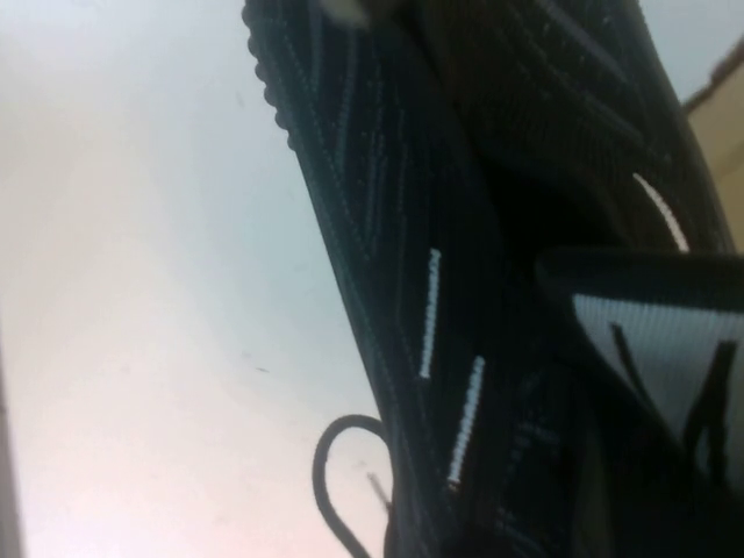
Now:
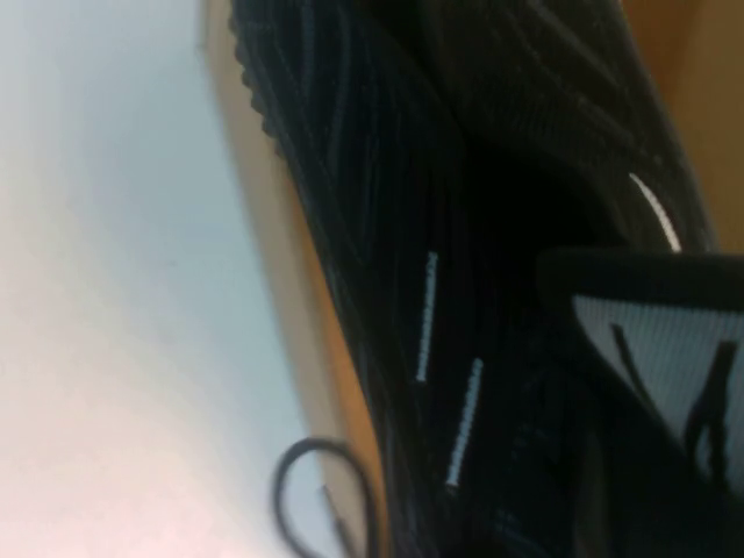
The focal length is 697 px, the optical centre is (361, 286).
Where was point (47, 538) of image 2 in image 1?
out of view
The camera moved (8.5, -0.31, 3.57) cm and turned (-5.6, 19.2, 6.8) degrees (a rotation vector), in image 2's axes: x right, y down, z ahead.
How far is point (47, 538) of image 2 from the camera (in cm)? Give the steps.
In image 1: out of view, so can't triangulate
Depth by eye: about 30.6 cm
